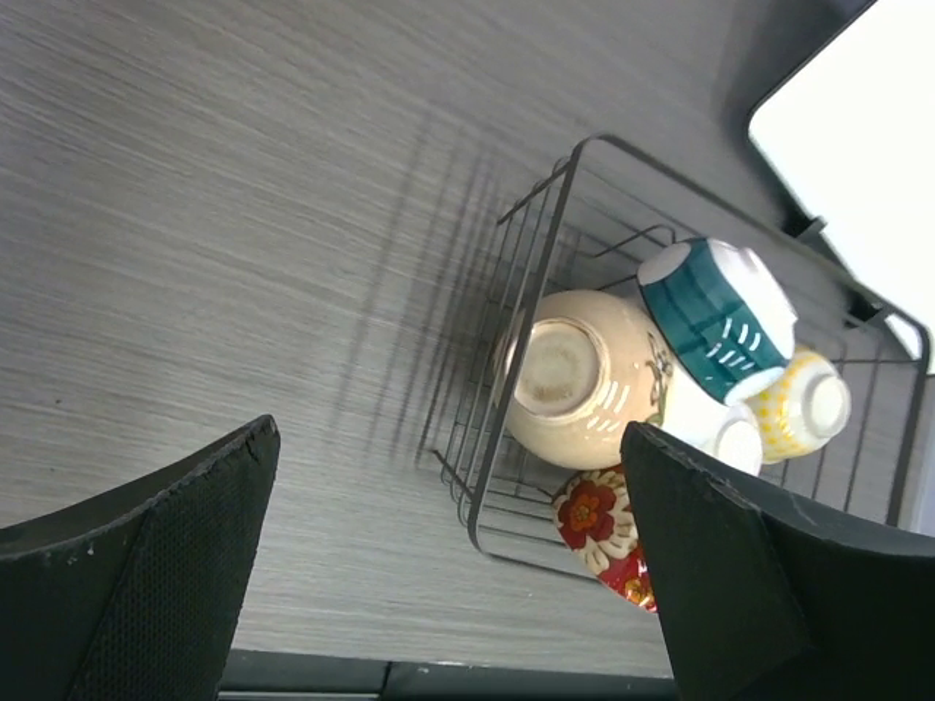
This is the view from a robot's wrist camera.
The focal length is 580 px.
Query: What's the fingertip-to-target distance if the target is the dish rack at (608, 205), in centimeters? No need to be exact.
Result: 37 cm
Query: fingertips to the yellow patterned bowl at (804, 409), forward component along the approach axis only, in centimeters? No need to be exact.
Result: 19 cm
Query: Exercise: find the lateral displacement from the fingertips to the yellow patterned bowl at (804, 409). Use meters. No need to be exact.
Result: right by 0.29 m
